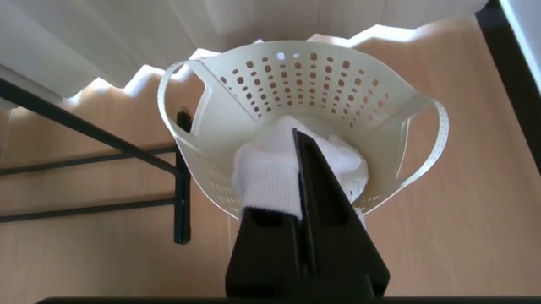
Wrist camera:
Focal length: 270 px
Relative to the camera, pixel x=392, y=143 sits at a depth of 51 centimetres.
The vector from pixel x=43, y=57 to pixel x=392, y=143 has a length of 101 centimetres.
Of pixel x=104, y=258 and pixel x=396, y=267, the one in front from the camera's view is pixel x=396, y=267.
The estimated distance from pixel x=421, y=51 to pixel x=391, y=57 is 8 centimetres.
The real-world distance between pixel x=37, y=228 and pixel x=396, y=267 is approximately 107 centimetres.
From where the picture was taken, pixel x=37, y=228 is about 87 centimetres away.
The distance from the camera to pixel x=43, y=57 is 82 centimetres.
